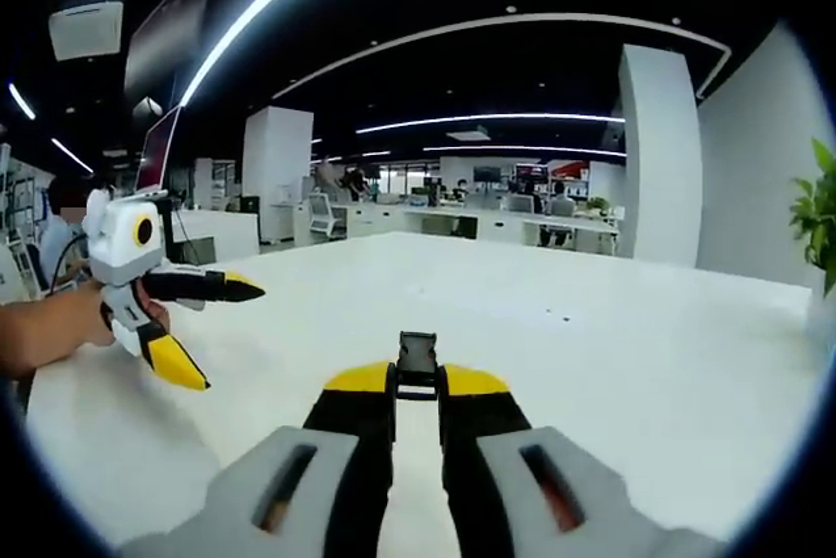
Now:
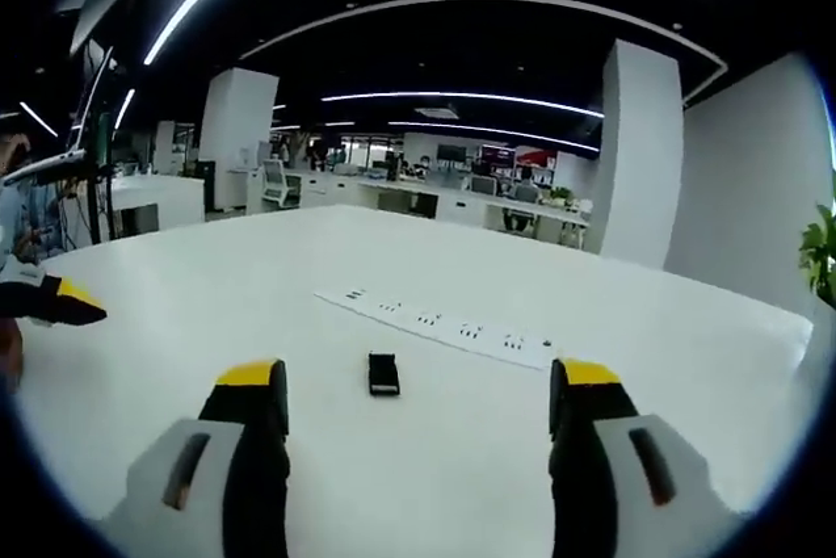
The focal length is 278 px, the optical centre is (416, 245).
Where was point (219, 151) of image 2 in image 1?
[263, 186]
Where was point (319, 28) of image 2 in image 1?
[346, 65]
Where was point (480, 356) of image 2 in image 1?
[505, 317]
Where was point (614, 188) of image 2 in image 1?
[639, 193]
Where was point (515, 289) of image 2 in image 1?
[534, 283]
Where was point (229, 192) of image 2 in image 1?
[274, 225]
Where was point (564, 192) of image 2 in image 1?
[599, 202]
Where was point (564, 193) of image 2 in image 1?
[599, 203]
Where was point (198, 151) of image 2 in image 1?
[241, 187]
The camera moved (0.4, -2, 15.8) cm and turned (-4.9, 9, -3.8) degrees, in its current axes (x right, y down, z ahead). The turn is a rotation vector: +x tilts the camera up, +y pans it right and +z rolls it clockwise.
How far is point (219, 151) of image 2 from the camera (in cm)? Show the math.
In image 1: (263, 186)
Lens distortion: too large to triangulate
Depth ≈ 340.2 cm
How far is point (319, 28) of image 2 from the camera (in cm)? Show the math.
In image 1: (346, 65)
Lens distortion: too large to triangulate
Depth ≈ 252.8 cm
